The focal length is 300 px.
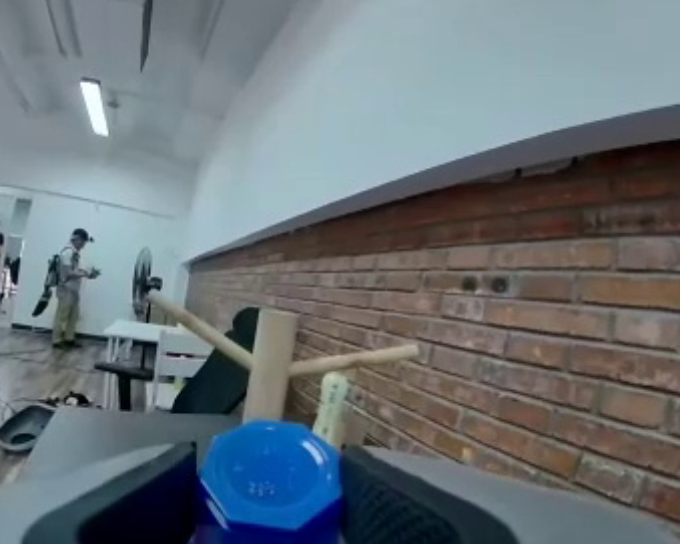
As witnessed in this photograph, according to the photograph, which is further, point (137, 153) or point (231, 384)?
point (137, 153)

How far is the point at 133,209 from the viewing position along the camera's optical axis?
3944 mm

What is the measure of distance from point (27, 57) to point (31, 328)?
3.829 meters

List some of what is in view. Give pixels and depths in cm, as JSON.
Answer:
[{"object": "blue cup", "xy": [263, 536], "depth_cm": 6.9}]

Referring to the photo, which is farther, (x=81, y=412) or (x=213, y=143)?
(x=213, y=143)

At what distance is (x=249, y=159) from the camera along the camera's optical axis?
1928mm

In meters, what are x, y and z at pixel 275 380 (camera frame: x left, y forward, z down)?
(0.031, 0.145, 0.055)

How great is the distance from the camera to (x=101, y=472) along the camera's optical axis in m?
0.052

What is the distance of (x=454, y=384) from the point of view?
2.151 feet

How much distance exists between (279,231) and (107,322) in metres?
3.981

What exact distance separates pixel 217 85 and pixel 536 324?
3.365 metres

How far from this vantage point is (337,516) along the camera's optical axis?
83 millimetres

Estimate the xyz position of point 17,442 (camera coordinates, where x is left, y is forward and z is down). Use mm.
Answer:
(1764, 925, 962)

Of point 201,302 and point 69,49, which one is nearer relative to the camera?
point 69,49

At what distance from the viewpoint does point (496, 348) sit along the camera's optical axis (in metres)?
0.602

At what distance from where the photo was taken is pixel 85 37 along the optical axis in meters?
1.467

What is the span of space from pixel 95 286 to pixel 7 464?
3540 millimetres

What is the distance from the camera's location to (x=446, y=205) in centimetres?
77.8
